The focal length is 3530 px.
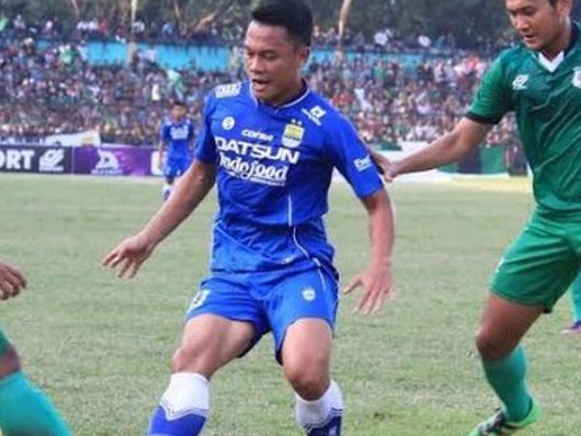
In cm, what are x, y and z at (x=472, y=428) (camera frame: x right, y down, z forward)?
(98, 114, 1901)

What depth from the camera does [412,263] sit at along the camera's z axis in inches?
1666

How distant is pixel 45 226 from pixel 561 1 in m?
37.2

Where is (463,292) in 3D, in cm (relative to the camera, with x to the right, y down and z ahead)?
(173, 74, 3524)

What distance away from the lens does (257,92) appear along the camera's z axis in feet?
50.0

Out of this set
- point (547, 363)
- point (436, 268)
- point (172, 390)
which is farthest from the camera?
point (436, 268)

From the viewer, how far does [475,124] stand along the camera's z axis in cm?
1688

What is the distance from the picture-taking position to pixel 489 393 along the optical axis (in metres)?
21.7

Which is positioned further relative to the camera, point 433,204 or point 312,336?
point 433,204

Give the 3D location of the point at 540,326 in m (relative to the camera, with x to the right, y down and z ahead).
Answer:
(2.12, 0.92, 29.80)

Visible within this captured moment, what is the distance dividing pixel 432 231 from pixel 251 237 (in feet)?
128

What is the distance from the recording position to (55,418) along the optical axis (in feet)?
43.5

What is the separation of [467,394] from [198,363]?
703 cm

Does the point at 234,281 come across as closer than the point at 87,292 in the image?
Yes

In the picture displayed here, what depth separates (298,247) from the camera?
15281 mm

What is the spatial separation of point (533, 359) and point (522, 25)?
9.58 metres

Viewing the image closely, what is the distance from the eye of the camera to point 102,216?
58.5 metres

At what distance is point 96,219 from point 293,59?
41.2 m

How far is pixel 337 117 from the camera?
50.2 feet

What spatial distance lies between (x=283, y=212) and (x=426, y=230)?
3965 centimetres

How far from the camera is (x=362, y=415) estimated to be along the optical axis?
65.2 feet

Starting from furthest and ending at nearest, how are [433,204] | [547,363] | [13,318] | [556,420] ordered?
[433,204]
[13,318]
[547,363]
[556,420]

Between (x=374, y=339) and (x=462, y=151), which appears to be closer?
(x=462, y=151)
